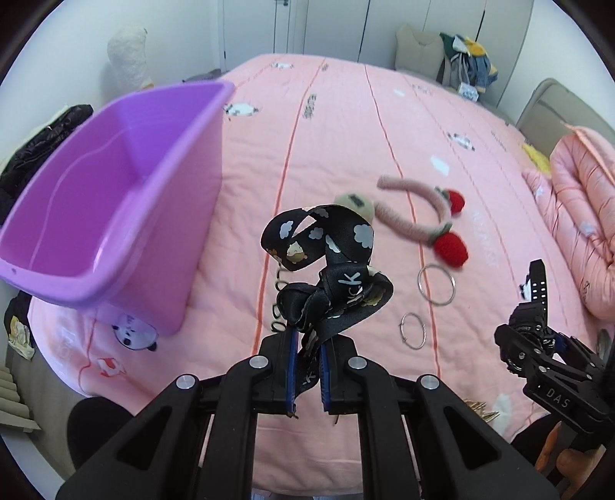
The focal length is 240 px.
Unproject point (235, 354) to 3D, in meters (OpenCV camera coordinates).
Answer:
(-0.086, 0.115, 0.253)

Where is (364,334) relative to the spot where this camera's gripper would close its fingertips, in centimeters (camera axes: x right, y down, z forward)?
(7.2, 6.3, 15.6)

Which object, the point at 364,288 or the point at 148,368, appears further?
the point at 148,368

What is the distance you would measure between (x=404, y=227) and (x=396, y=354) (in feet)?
0.673

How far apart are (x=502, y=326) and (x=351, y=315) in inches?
5.92

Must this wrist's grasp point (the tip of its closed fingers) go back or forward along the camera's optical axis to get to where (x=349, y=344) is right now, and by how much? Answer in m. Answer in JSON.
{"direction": "back", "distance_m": 0.041}

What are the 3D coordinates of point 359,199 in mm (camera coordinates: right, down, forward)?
(82, -91, 359)

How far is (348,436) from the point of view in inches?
8.38

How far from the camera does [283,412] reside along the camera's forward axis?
63mm

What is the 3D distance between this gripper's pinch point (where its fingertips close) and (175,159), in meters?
0.155

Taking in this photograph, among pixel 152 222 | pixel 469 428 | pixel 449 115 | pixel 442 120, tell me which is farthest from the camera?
pixel 449 115

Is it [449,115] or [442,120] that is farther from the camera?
[449,115]

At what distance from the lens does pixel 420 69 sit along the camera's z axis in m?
1.307

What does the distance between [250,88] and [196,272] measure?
716 mm

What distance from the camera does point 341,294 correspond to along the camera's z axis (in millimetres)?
101

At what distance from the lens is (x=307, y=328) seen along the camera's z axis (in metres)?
0.098

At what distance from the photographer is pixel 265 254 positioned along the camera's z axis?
33.4 cm

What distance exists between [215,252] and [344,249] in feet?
0.859

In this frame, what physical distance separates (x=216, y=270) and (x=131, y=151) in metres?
0.307

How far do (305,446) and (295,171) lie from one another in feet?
1.446

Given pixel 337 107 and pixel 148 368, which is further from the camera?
pixel 337 107

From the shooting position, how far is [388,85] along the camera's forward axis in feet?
2.812

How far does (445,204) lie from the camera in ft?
1.292

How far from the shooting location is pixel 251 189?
0.396 m

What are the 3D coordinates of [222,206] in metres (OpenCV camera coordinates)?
(-0.143, -0.086, 0.371)

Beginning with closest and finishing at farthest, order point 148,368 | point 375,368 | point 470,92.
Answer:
point 375,368
point 148,368
point 470,92

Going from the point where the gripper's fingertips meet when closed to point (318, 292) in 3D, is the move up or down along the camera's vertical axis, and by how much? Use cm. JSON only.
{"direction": "up", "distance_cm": 2.0}
